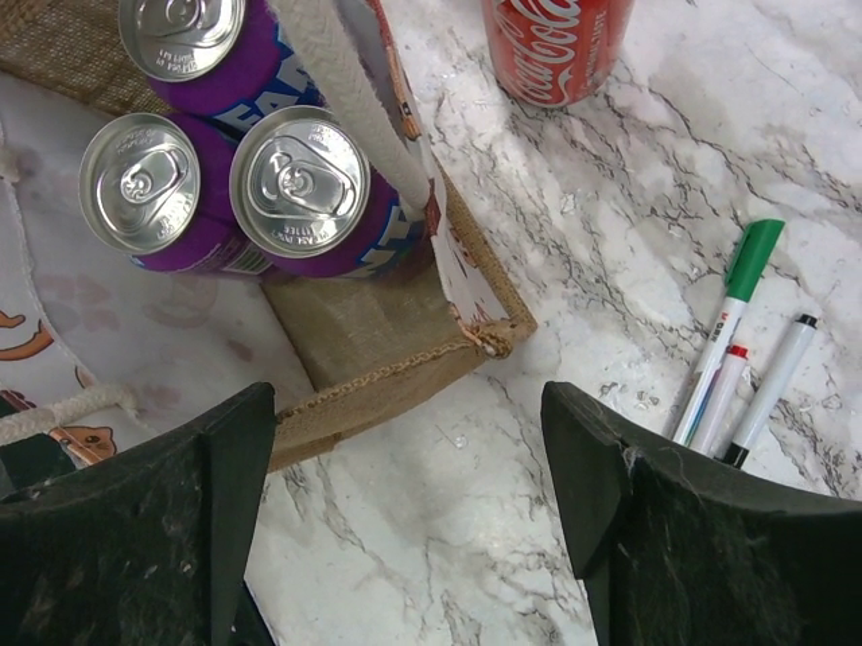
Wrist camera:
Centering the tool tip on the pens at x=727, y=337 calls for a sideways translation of 15.2cm right.
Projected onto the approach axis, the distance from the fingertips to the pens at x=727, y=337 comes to 7.6cm.
